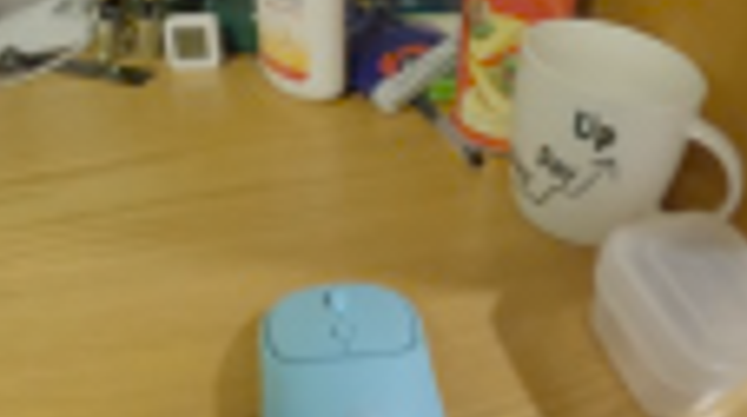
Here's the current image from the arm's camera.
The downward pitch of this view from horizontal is 40°.
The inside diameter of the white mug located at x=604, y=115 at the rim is 0.086 meters.
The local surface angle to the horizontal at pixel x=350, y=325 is 9°.
